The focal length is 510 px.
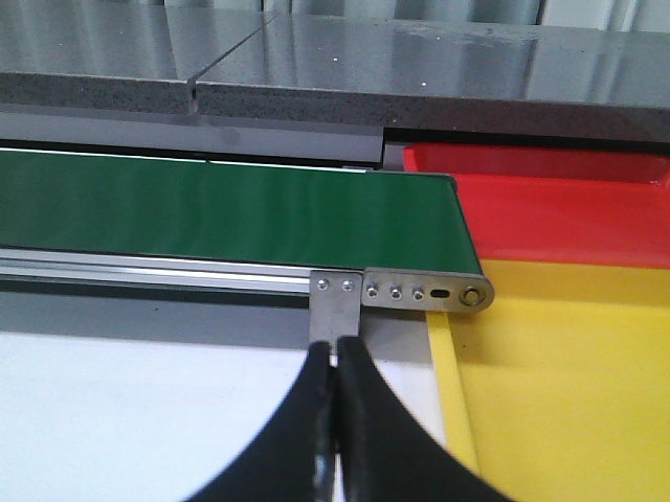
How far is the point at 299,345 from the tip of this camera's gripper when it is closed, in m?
0.25

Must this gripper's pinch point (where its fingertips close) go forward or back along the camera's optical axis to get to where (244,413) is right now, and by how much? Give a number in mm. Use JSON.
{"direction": "forward", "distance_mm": 193}

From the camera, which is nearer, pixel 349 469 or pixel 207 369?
pixel 349 469

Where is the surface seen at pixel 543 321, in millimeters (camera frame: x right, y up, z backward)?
(159, -62, -387)

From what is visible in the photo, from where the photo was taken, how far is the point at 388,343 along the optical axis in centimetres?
36.5

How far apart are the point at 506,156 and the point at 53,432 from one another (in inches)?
20.74

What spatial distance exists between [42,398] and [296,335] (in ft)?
0.53

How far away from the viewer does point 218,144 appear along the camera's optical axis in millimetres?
643

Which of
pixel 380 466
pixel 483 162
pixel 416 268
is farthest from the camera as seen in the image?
pixel 483 162

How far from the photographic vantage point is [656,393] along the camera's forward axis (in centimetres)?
32.8

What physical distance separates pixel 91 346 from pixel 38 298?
0.262ft

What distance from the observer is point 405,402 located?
12.58 inches

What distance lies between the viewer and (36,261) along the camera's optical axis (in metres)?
0.33

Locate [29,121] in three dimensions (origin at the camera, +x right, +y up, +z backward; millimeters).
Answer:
(-367, 143, -633)

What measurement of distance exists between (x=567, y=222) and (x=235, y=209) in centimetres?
33.9

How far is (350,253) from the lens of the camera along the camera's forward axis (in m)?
0.34

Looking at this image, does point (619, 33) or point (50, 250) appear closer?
point (50, 250)

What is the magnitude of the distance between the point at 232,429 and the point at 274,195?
180 mm

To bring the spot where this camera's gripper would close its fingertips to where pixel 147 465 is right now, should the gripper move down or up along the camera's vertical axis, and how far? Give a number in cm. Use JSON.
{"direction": "down", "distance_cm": 8.9}

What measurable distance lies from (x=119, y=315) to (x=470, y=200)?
14.49 inches

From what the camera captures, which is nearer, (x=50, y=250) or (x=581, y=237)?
(x=50, y=250)

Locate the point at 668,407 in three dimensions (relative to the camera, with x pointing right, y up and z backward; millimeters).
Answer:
(207, -104, -319)

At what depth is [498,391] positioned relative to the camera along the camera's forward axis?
1.071ft

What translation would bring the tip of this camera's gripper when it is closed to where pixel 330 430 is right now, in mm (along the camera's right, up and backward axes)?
(-3, 2, 37)

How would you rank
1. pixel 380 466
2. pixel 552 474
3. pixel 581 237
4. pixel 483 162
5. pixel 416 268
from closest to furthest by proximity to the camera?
pixel 380 466 → pixel 552 474 → pixel 416 268 → pixel 581 237 → pixel 483 162

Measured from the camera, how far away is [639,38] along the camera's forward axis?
1.02 metres

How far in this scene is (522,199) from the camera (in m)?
0.57
